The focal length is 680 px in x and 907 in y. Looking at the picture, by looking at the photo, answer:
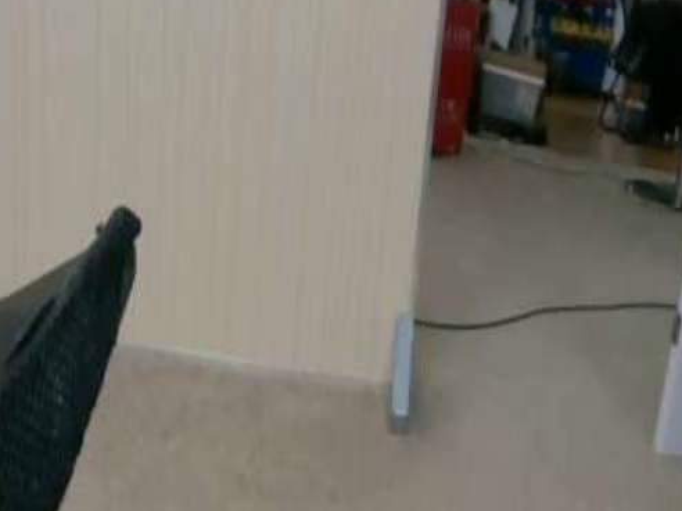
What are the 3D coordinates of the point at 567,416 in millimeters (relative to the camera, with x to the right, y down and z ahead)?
(404, 215, 1184)

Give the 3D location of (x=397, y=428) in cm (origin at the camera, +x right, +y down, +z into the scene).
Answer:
(8.9, 20.7, 107.1)

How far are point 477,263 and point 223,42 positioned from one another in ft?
3.172

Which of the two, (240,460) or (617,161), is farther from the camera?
(617,161)

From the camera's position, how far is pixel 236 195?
3.764ft

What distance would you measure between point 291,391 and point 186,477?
0.850 feet

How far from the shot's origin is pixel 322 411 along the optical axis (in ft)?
3.608

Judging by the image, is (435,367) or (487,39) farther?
(487,39)

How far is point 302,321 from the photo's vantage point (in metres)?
1.184

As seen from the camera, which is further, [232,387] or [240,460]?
[232,387]

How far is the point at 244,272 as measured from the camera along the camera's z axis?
3.845 feet

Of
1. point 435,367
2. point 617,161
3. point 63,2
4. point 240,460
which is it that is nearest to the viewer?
point 240,460

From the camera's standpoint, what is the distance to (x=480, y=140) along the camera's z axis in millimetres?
3514

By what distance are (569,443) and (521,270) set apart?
2.551 ft

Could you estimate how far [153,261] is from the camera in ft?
3.855

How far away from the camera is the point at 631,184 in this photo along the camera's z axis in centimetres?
305.5

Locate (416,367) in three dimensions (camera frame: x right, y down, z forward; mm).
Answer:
(143, 160, 1274)

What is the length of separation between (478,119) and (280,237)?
8.746ft

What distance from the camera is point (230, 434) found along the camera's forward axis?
39.98 inches

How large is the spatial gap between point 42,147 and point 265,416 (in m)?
0.501

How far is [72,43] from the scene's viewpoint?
3.643 ft

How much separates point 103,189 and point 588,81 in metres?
5.621

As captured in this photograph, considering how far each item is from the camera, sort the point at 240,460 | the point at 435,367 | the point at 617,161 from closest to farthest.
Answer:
the point at 240,460, the point at 435,367, the point at 617,161
